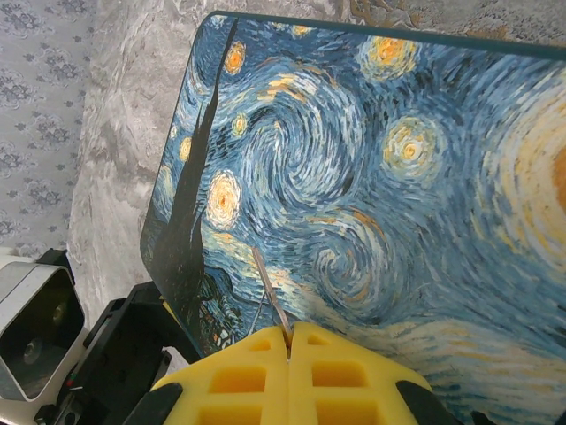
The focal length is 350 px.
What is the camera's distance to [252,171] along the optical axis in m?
0.12

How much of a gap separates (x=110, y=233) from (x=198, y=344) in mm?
358

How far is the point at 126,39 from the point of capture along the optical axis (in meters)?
0.46

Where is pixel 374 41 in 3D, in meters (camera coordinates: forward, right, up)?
(0.088, 0.023, 0.044)

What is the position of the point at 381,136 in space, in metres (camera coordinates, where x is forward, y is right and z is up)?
(0.084, 0.024, 0.019)

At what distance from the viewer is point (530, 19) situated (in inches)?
5.08

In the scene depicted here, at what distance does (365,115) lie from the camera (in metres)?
0.09

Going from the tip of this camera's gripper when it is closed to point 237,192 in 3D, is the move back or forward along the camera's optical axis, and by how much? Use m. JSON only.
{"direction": "forward", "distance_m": 0.033}

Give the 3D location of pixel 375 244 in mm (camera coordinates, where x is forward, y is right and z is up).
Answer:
(84, 22, -8)

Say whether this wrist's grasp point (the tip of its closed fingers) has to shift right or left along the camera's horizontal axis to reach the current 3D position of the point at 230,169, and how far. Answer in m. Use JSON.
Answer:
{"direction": "left", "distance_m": 0.021}

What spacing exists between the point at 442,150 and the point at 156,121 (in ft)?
1.14

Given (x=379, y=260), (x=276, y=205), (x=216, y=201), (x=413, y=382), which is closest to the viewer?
(x=413, y=382)

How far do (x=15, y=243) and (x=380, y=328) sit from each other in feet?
2.36

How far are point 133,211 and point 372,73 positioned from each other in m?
0.36

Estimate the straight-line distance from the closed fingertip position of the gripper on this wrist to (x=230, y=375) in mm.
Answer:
25

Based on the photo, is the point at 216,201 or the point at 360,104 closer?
the point at 360,104

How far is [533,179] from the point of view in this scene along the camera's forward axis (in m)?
0.06

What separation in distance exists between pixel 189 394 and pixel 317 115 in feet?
0.25

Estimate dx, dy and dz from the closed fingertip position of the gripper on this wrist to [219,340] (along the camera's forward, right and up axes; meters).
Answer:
(0.035, -0.025, -0.012)

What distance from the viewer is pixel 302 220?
102mm

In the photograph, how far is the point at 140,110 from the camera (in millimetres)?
401

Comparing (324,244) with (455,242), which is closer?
(455,242)

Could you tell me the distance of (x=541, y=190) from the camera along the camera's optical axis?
2.36 inches

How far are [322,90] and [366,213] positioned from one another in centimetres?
3.9

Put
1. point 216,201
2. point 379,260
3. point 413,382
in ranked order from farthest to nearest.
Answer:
1. point 216,201
2. point 379,260
3. point 413,382

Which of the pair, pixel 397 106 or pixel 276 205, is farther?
pixel 276 205

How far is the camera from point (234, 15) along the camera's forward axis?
0.14 meters
